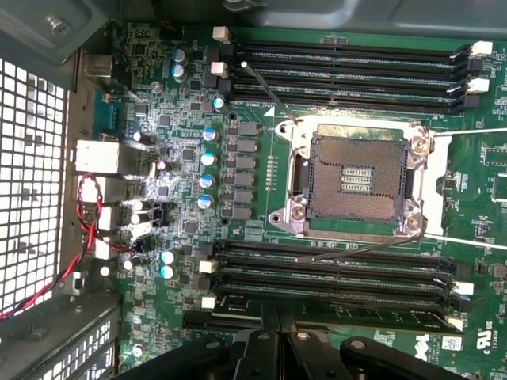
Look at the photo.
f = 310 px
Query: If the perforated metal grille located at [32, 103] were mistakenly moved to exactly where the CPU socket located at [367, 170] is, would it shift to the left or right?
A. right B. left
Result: A.
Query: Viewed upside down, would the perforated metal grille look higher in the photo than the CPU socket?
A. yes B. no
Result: B.
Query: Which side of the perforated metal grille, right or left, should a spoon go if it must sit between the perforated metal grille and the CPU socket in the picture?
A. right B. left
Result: A.
